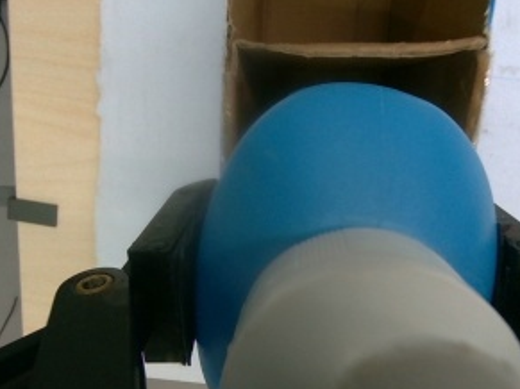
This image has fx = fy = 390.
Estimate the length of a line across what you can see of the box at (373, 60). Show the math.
Actual span ≈ 9.8 cm
Endpoints: (227, 60), (486, 60)
Span in pixels = 486 − 227 = 259 px
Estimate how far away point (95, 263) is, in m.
0.36
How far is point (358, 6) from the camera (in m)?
0.29
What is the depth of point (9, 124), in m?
1.02
